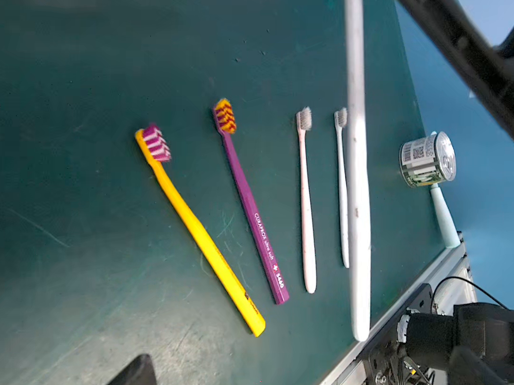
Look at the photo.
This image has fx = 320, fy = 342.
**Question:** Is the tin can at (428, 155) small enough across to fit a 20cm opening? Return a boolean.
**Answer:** True

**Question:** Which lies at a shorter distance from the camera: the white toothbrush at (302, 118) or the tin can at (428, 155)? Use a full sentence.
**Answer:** Of the white toothbrush at (302, 118) and the tin can at (428, 155), the camera is closer to the white toothbrush.

